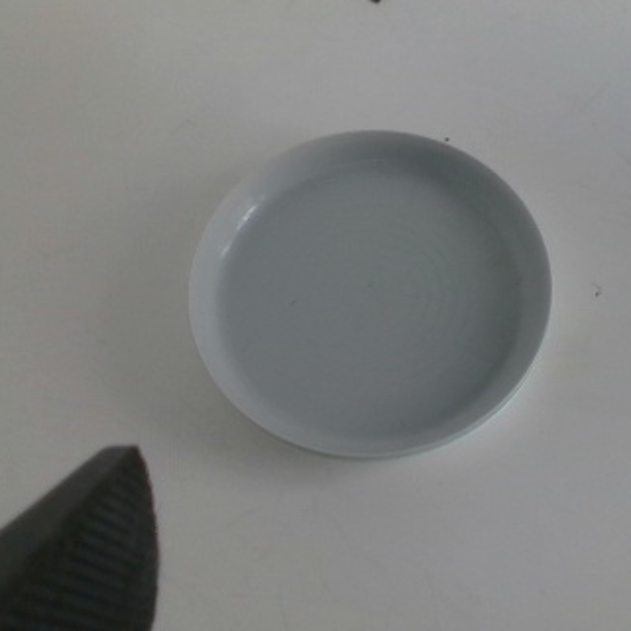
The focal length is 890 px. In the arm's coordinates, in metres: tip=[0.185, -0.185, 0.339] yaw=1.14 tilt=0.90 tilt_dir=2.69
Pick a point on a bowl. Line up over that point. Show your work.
Bowl: pixel (370, 291)
Going straight down, the gripper lands: below the image
Offset right in the image ≈ -0.015 m
Offset up in the image ≈ 0.203 m
Image right, in the arm's axes = (cos(yaw), sin(yaw)) = (cos(1.14), sin(1.14)) = (0.418, 0.909)
Image up, in the arm's axes = (-sin(yaw), cos(yaw)) = (-0.909, 0.418)
Move = offset right × image right + offset up × image up = -0.015 × (0.418, 0.909) + 0.203 × (-0.909, 0.418) = (-0.191, 0.071) m
Target = tip + move = (0.185, -0.185) + (-0.191, 0.071) = (-0.006, -0.114) m
Distance to move = √((-0.191)² + 0.071²) = 0.204 m
Already lined up (within 0.02 m)? 0.204 ≥ 0.02, so no
